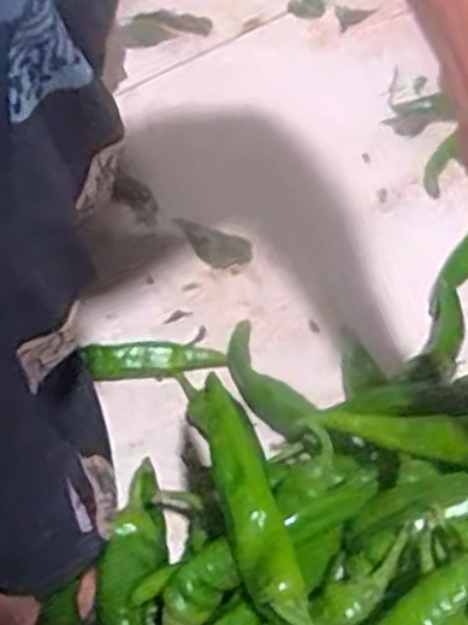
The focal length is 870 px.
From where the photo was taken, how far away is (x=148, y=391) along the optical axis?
0.58 m

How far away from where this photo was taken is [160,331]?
0.62 m

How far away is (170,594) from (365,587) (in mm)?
95

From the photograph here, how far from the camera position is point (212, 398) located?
427 millimetres

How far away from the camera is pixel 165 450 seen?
21.69 inches

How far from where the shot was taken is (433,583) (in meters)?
0.34

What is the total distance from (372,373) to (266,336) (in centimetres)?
8.4

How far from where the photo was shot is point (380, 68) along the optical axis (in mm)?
813

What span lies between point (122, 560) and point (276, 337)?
0.22 metres

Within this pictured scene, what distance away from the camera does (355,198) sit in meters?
0.71

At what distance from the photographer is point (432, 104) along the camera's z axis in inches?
29.90

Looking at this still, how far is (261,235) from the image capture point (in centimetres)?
68.0

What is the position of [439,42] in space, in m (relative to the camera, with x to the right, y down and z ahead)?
(0.083, -0.107, 0.361)

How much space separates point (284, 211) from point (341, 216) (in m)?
0.04

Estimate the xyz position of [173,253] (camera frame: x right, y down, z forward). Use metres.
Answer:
(-0.045, -0.043, 0.665)

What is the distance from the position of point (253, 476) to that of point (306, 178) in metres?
0.37

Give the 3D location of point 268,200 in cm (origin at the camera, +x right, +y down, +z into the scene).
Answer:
(2.8, -8.7, 70.5)
